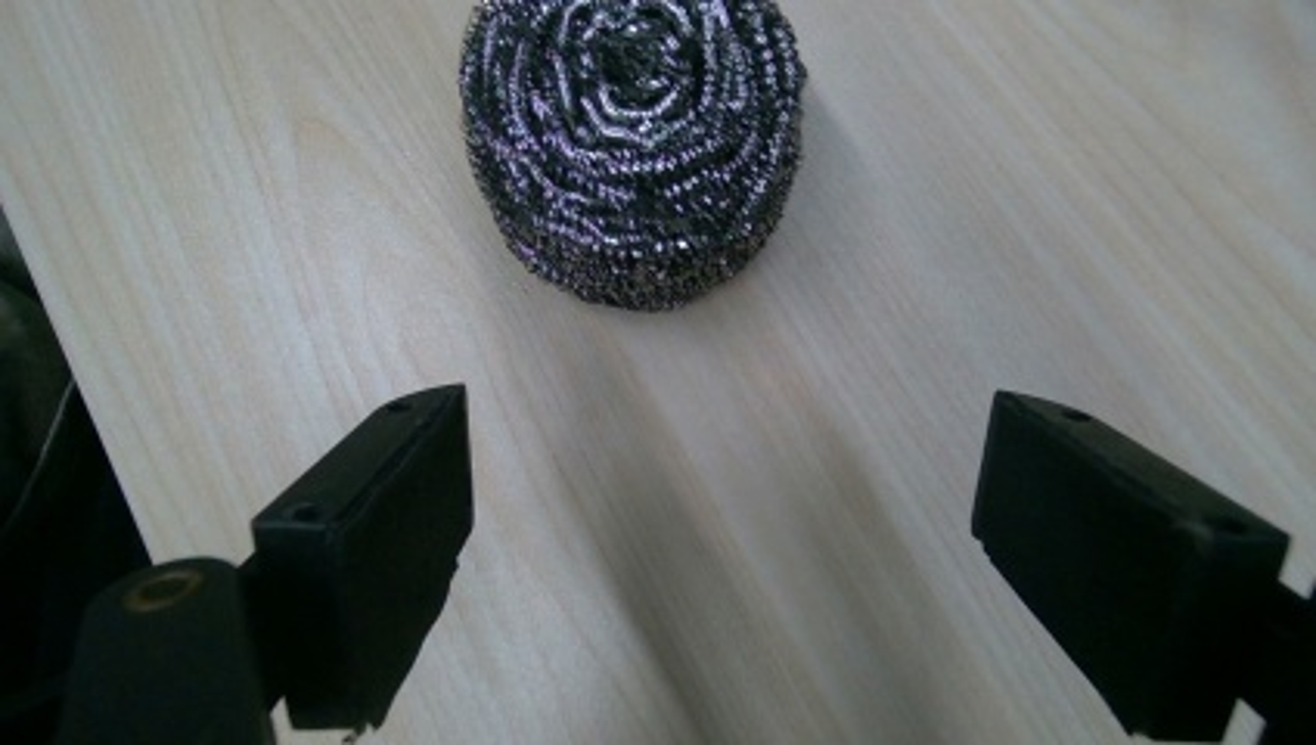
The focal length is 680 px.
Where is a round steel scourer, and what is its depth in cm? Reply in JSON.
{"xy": [631, 94], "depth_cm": 10.3}
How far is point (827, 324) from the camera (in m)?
0.14
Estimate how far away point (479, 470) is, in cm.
13.6
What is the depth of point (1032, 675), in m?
0.12
